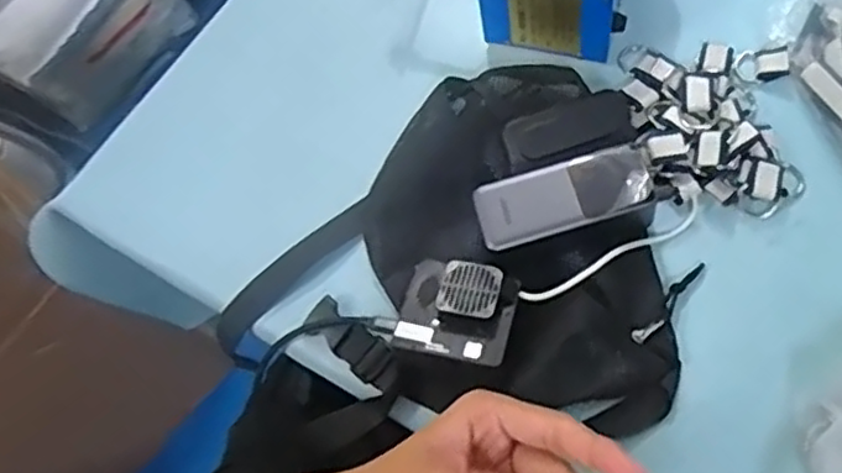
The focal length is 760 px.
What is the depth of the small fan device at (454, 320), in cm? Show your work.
Endpoints: (404, 298), (512, 322)
Physical size ≈ 7.7 cm
Apparent size = √((512 − 404)² + (322 − 298)²) = 111 px
Depth = focal length × physical size ÷ apparent size = 760 × 7.7 ÷ 111 = 52.7 cm
